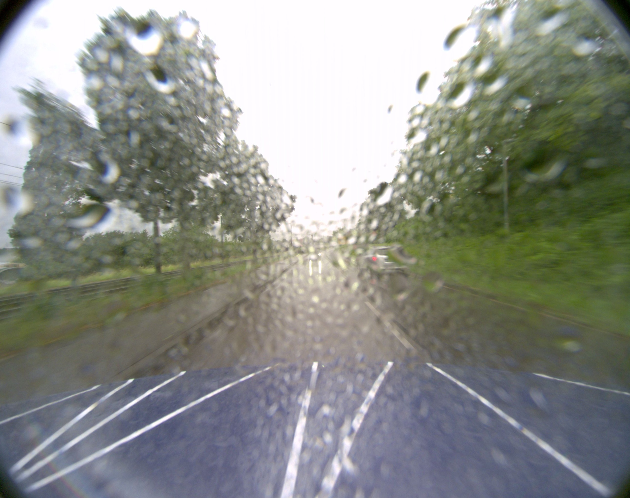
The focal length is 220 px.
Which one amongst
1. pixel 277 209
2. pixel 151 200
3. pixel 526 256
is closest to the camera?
pixel 526 256

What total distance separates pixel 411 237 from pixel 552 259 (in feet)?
79.8

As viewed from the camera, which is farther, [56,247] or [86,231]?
[86,231]

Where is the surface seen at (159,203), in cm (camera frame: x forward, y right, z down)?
(826, -584, -180)

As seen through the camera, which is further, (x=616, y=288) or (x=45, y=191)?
(x=45, y=191)

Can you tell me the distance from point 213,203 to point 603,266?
39.0 feet

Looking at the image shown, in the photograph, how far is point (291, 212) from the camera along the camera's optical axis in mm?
20082

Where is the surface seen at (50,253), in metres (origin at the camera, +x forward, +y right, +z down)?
(48.17, -57.86, 0.47)

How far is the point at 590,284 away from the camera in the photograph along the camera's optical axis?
5.15m

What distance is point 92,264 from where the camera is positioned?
144 feet

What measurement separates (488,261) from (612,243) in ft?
10.8

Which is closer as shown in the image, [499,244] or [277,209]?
[499,244]

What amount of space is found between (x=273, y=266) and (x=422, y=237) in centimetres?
1850

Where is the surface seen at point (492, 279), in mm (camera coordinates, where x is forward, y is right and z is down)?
(7978, 6360, 1018)

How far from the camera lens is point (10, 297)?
11828 mm

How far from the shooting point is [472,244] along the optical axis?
37.1ft

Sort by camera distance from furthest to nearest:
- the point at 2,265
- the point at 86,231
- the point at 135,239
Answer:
the point at 2,265, the point at 86,231, the point at 135,239

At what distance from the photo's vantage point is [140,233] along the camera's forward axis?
4929 cm

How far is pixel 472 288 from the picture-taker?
25.4 feet

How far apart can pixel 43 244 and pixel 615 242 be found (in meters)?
77.6

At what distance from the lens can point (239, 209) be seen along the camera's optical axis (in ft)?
54.8

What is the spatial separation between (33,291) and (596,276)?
957 inches

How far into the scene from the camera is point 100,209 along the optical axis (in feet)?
24.8
